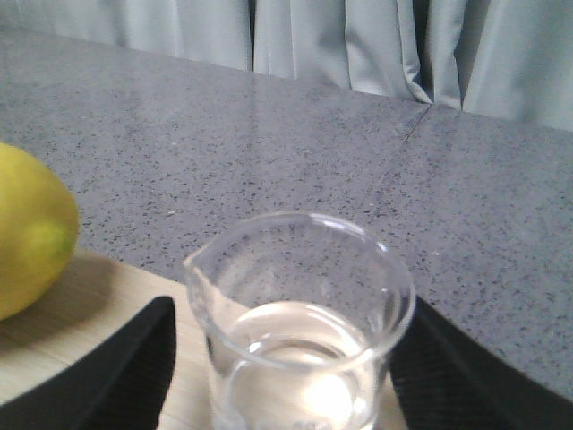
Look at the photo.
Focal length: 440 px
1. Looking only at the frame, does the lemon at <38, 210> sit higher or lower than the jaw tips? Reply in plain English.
In the frame, the lemon at <38, 210> appears higher than the jaw tips.
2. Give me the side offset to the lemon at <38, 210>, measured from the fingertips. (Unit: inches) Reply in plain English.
Measured sideways from the fingers, the position of the lemon at <38, 210> is 3.1 inches left.
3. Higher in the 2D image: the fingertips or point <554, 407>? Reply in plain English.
The fingertips are higher in the 2D image.
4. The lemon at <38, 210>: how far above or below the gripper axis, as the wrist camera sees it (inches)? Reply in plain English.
In the gripper frame, the vertical correction needed to align with the lemon at <38, 210> is 0.9 inches up.
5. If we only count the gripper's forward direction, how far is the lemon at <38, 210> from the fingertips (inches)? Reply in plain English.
Projected onto the approach axis, the distance from the fingertips to the lemon at <38, 210> comes to 1.2 inches.
